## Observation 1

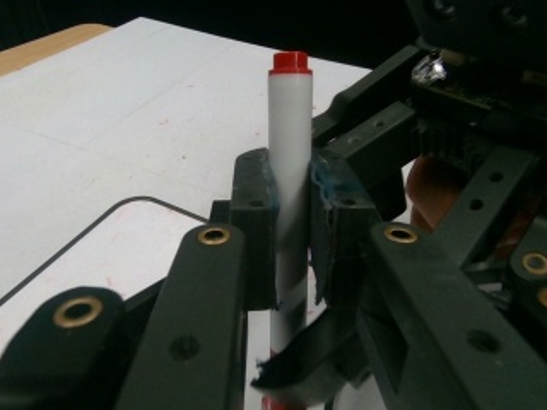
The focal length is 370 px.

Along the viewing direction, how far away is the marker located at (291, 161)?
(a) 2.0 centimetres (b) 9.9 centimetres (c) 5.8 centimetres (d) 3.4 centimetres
b
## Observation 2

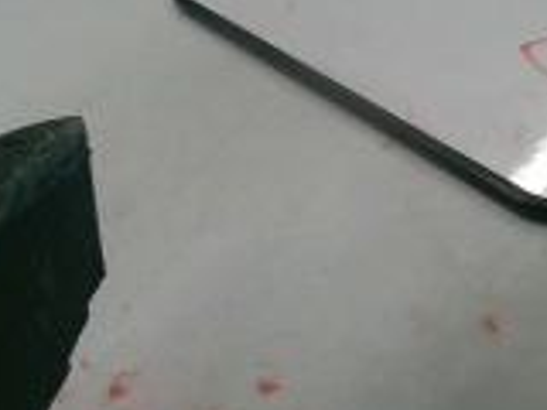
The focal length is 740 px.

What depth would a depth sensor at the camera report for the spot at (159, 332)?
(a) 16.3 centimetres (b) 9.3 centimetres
a
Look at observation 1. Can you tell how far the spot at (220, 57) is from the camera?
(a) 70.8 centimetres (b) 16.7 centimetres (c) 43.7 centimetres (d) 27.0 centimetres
c
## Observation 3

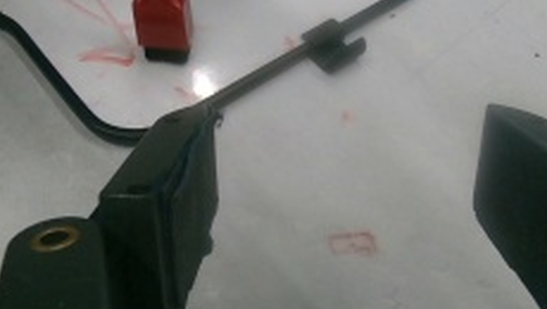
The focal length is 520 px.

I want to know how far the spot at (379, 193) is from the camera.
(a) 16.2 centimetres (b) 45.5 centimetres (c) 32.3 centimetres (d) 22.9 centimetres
a
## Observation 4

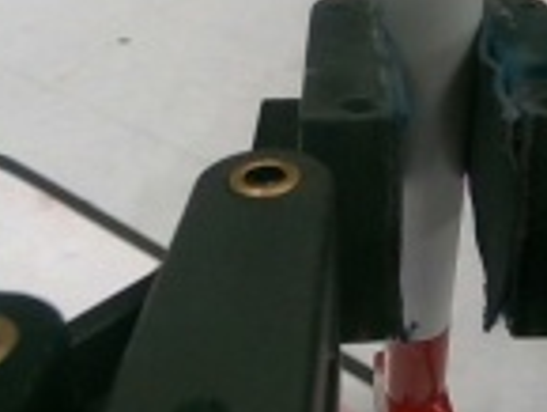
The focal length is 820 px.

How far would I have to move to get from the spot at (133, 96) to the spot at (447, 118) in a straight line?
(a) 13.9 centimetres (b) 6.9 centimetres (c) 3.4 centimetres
a
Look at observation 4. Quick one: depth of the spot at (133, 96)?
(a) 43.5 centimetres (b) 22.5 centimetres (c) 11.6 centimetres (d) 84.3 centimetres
b
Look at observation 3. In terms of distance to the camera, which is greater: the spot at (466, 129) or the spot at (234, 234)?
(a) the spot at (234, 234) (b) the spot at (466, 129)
b
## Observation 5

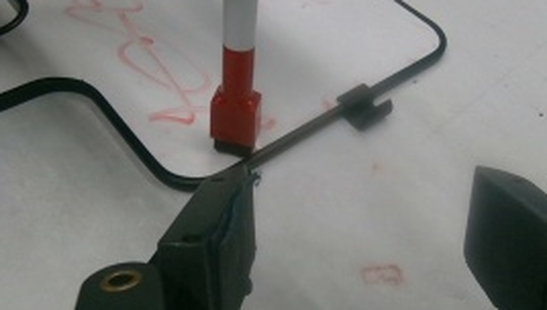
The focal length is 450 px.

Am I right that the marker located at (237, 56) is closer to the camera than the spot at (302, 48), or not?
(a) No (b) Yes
b
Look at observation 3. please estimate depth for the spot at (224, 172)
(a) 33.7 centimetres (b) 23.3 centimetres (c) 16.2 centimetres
c
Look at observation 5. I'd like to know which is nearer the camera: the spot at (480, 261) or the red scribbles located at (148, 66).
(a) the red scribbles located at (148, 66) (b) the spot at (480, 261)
b
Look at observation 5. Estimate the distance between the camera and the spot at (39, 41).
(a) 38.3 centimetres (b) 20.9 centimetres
b
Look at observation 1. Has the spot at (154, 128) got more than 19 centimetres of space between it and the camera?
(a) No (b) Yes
b
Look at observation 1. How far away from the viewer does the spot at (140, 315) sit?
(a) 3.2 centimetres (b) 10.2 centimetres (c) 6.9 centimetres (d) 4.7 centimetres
c
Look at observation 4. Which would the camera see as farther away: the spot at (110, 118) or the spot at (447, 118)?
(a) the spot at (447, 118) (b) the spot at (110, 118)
b
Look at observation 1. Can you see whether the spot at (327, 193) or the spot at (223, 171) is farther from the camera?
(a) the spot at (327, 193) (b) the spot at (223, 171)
b
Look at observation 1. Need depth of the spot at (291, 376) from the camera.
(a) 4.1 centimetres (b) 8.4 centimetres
b
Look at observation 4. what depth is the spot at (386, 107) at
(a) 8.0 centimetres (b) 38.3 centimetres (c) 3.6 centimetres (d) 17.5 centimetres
a
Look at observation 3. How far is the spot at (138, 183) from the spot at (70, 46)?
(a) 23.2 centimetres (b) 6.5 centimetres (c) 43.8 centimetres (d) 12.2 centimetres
d
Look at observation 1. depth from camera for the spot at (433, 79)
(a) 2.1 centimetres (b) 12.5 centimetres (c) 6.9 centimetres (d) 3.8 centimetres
b
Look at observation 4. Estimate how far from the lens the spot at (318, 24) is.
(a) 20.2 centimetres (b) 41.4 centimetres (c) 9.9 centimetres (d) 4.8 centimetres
c
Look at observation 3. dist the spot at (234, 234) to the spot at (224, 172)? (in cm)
2.1 centimetres.
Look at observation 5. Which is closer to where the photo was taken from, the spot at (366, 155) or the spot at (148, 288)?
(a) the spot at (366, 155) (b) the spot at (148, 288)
b
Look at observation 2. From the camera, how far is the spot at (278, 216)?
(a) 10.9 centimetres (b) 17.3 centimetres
b
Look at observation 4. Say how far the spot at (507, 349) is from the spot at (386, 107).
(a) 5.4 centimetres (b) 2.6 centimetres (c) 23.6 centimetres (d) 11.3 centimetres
d
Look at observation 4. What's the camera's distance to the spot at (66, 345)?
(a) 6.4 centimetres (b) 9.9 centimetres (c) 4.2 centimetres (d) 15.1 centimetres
a
